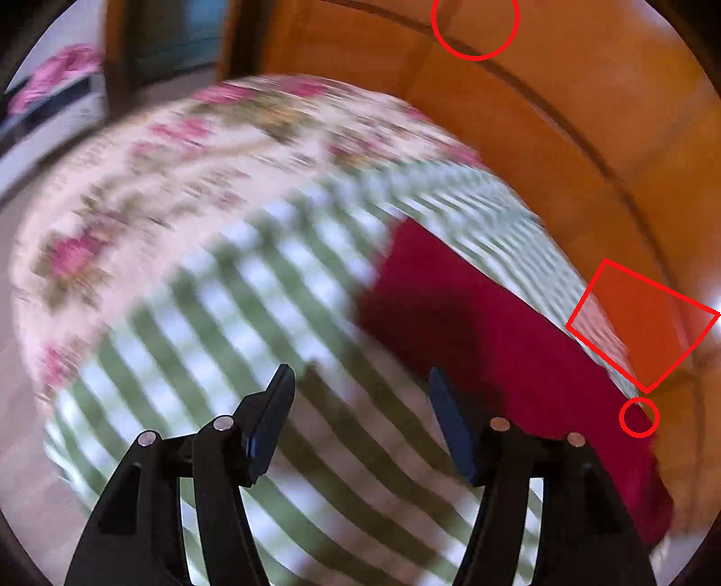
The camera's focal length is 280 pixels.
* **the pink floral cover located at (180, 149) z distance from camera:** 16.5cm.
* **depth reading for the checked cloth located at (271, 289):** 14.6cm.
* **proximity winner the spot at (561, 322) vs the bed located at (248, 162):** The bed located at (248, 162).
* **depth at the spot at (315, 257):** 16.5cm.
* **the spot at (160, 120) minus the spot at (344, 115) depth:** -8.8cm.
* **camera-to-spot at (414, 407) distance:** 14.6cm.
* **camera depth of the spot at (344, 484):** 11.6cm.
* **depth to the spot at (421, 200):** 23.5cm.
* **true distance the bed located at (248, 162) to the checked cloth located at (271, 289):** 11.2cm.
